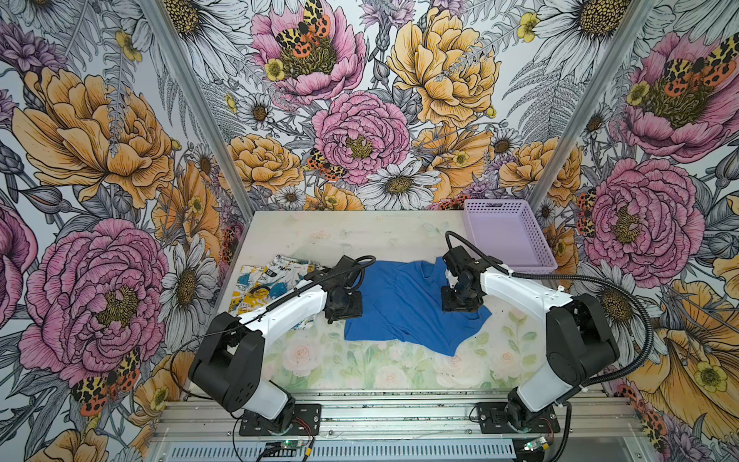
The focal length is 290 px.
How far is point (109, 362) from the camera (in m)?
0.619
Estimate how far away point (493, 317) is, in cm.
93.8
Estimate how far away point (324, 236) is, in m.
1.156
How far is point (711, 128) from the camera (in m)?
0.592
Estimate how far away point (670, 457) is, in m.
0.680
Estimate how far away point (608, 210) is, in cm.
85.8
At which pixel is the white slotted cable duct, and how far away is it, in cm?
(169, 451), 71.9 cm
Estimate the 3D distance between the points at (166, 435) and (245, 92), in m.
0.966
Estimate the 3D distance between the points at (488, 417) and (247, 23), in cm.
120.0
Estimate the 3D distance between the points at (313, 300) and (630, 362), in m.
0.540
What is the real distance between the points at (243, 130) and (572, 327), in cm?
105.9
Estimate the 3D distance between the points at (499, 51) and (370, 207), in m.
0.697
